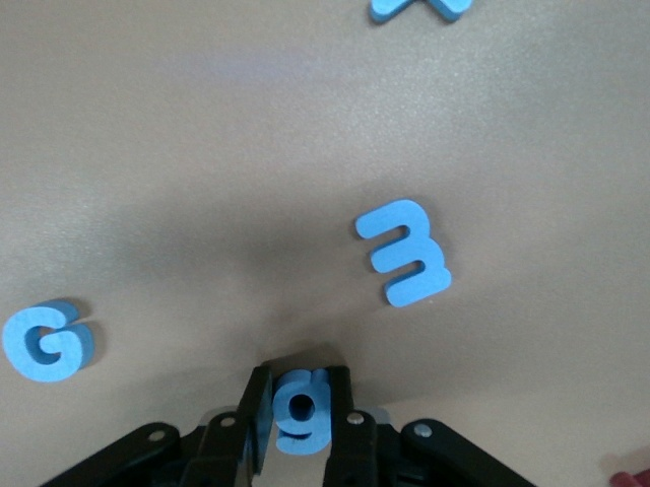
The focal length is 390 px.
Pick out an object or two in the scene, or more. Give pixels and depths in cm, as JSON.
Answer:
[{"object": "small blue letter", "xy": [302, 410], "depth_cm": 15.2}]

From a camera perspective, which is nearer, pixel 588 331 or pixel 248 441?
pixel 248 441

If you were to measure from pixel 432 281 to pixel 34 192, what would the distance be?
150 mm

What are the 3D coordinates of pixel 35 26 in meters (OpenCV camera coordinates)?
(-0.100, -0.075, 0.133)

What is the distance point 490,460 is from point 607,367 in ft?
0.283

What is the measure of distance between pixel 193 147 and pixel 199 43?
0.115 ft

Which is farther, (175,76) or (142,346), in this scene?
(142,346)

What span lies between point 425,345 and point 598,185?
84 millimetres

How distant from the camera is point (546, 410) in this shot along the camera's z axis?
0.154 m

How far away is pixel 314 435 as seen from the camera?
148 millimetres

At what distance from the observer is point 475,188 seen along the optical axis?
0.139m

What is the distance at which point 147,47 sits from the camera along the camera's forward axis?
5.25 inches

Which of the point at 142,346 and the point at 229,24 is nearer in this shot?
the point at 229,24

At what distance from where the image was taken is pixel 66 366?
152 mm

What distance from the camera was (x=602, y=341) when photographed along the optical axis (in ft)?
0.484

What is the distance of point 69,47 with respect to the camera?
0.134 metres

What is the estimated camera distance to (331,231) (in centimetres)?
14.4

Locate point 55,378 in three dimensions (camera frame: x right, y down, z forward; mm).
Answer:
(-107, 53, 153)
